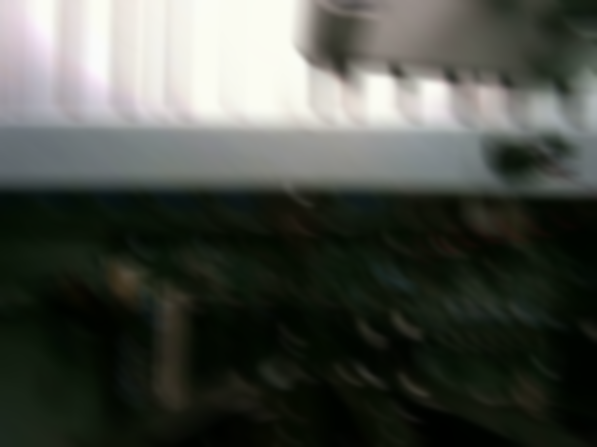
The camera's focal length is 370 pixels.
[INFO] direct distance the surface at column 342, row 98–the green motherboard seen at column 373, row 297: 13.9 cm
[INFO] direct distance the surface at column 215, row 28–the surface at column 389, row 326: 23.4 cm
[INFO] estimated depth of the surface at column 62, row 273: 18.3 cm
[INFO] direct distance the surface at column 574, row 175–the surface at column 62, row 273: 21.0 cm
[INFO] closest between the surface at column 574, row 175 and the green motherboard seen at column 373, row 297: the surface at column 574, row 175
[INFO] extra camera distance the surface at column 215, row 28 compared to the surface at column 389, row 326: 4.1 cm
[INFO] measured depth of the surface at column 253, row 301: 23.3 cm
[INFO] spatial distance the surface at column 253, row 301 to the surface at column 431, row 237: 12.0 cm
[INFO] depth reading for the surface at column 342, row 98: 25.9 cm
